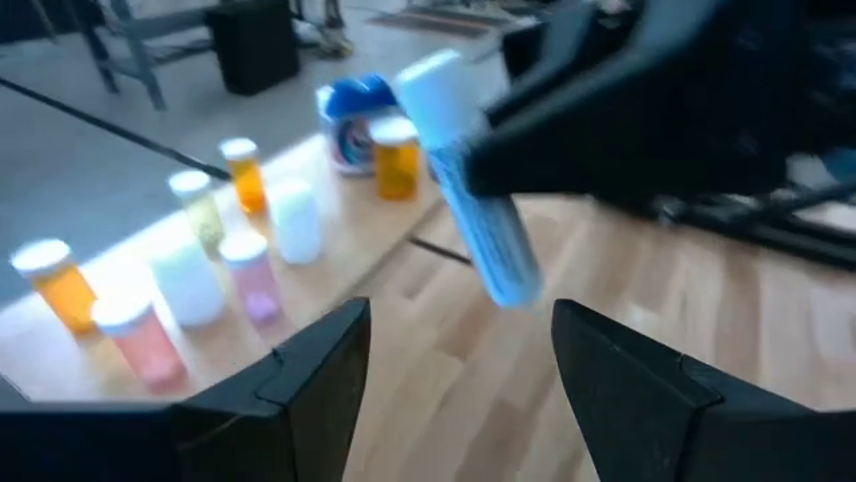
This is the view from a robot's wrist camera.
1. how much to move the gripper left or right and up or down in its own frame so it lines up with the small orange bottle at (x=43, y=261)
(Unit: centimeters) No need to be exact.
Left by 24 centimeters, down by 4 centimeters
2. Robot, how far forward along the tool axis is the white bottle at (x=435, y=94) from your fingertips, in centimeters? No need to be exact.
2 centimeters
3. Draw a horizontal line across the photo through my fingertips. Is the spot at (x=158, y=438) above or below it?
Below
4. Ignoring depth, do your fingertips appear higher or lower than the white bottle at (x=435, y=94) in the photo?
Lower
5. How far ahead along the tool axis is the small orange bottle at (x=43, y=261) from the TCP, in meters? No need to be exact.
0.14 meters
